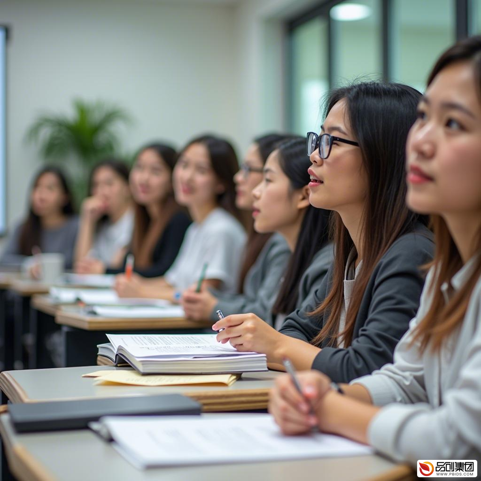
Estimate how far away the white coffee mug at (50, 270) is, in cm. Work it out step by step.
Endpoints: (51, 253), (50, 284)
True size ≈ 16.8 cm
Size in the image = √((51 - 50)² + (284 - 253)²) = 31 px
Focal length ≈ 690 px
Distance from the camera = focal length · true size / size in the image = 690 · 16.8 / 31 = 373.9 cm
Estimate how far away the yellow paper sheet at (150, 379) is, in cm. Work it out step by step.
Endpoints: (83, 376), (235, 381)
True size ≈ 28.0 cm
Size in the image = √((235 - 83)² + (381 - 376)²) = 152 px
Distance from the camera = focal length · true size / size in the image = 690 · 28.0 / 152 = 127.1 cm
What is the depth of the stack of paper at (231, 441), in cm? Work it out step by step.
Endpoints: (116, 449), (356, 442)
True size ≈ 32.0 cm
Size in the image = √((356 - 116)² + (449 - 442)²) = 240 px
Distance from the camera = focal length · true size / size in the image = 690 · 32.0 / 240 = 92.0 cm
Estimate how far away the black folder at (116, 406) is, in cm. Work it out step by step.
Endpoints: (9, 418), (200, 406)
True size ≈ 28.3 cm
Size in the image = √((200 - 9)² + (418 - 406)²) = 191 px
Distance from the camera = focal length · true size / size in the image = 690 · 28.3 / 191 = 102.2 cm
